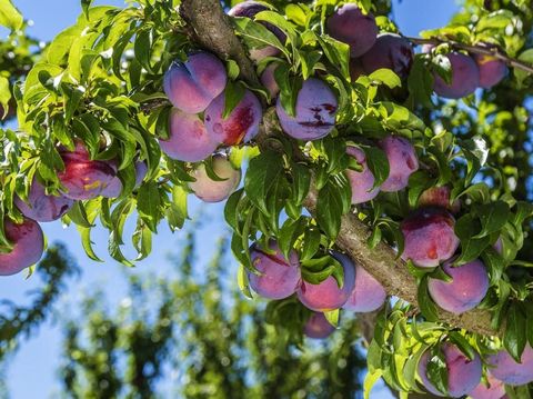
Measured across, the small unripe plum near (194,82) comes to 50 millimeters.
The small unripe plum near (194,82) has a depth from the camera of 993 millimeters.
